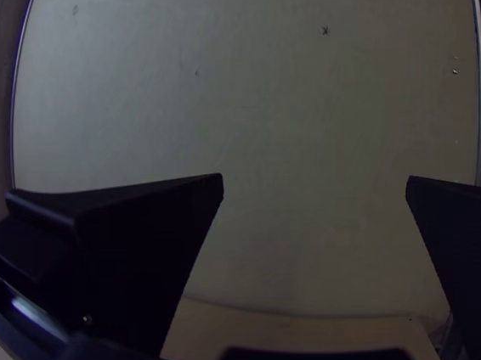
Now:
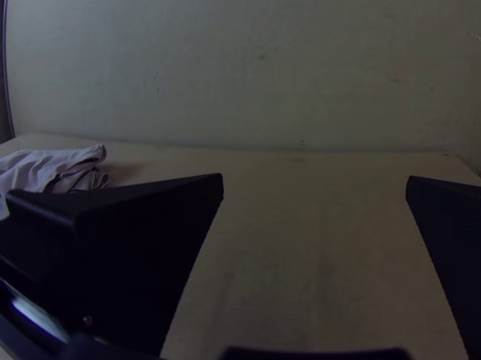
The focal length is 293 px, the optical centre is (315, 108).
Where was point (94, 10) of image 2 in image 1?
[103, 159]
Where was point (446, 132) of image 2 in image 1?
[413, 299]
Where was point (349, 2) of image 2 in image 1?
[336, 204]
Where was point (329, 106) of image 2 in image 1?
[313, 284]
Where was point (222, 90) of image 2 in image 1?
[223, 262]
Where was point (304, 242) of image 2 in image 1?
out of view
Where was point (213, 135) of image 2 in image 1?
[215, 292]
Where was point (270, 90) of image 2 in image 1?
[264, 268]
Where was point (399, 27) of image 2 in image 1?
[378, 225]
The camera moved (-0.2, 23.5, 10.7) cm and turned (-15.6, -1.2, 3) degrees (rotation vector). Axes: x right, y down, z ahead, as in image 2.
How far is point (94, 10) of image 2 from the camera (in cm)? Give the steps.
Same point in image 1: (103, 159)
Lens distortion: too large to triangulate
Depth by eye ≈ 54.0 cm
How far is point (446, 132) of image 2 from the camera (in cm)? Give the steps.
Same point in image 1: (413, 299)
Lens distortion: too large to triangulate
Depth by eye ≈ 56.4 cm
